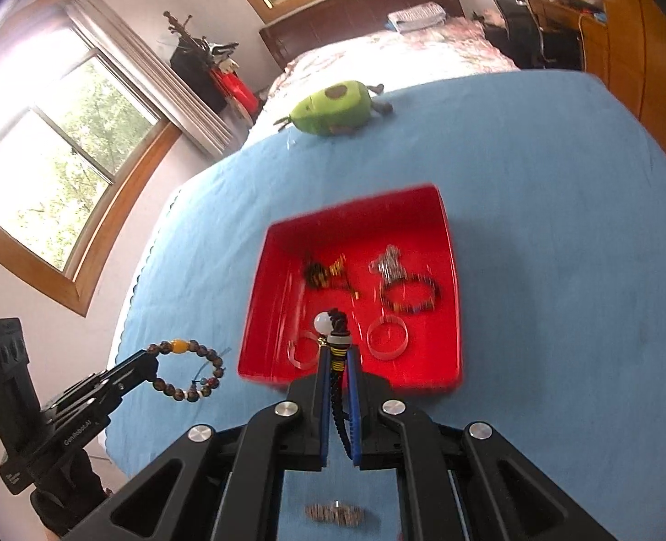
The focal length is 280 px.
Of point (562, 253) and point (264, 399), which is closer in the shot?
point (562, 253)

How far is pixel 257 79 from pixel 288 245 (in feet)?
8.514

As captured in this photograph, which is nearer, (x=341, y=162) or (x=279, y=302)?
(x=279, y=302)

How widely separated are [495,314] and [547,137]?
1.097 ft

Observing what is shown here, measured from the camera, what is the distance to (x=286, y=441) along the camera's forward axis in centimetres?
6.8

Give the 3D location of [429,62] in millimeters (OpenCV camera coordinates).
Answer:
(548, -1220, 1236)

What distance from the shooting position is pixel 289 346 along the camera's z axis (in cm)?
36.6

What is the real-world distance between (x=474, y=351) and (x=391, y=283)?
133 millimetres

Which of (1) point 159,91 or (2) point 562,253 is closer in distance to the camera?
(2) point 562,253

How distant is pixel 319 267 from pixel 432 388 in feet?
0.771

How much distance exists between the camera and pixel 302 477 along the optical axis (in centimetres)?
27.2

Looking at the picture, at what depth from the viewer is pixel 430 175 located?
40.1cm

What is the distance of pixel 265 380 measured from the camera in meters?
0.283

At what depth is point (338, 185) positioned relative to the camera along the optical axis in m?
0.483

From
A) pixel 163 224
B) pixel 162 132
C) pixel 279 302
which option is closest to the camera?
pixel 279 302

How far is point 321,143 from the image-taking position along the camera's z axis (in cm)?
58.5

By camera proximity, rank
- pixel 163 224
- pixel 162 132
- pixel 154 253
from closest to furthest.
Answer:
pixel 154 253, pixel 163 224, pixel 162 132

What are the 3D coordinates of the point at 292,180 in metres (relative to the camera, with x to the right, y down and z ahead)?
(-0.083, -0.187, 0.557)

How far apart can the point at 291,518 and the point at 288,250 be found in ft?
1.278

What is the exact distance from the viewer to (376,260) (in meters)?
0.373

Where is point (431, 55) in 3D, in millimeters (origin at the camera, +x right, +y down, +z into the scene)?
(593, -1335, 1279)

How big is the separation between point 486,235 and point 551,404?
0.218 m

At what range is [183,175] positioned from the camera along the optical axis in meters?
1.715
